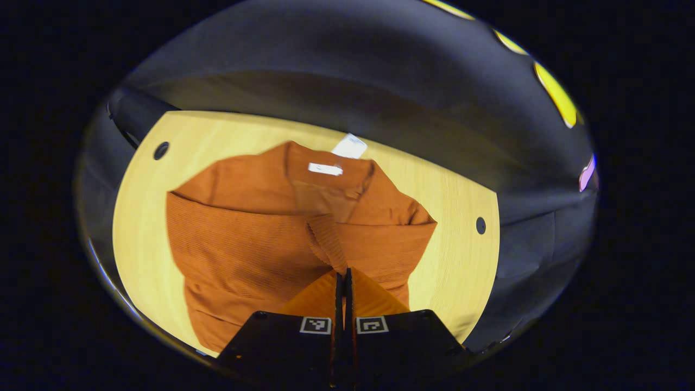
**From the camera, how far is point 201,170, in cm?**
~23.6 cm

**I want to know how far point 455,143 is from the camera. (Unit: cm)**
~25.6 cm

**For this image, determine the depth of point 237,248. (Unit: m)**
~0.201 m

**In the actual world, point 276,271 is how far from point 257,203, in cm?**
~11.6 cm

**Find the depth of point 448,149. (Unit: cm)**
~28.3 cm

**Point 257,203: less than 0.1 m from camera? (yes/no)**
no

